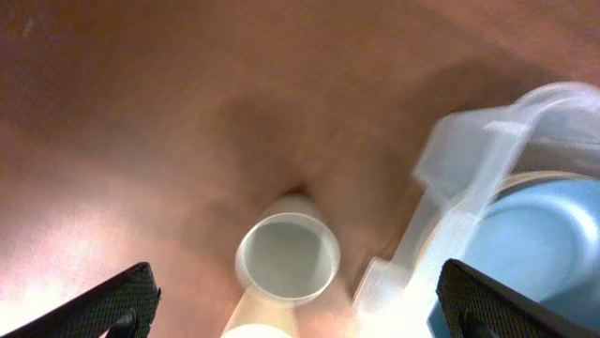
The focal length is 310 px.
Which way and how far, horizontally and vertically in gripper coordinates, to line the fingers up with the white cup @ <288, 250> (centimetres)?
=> left: 1.3, down: 13.2
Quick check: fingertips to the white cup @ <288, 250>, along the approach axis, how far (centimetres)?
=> 16.5
